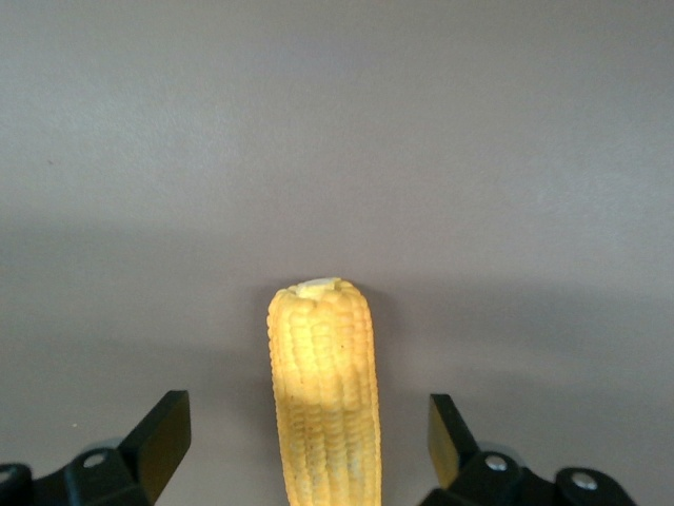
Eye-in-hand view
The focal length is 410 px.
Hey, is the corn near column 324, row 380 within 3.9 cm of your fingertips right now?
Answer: Yes
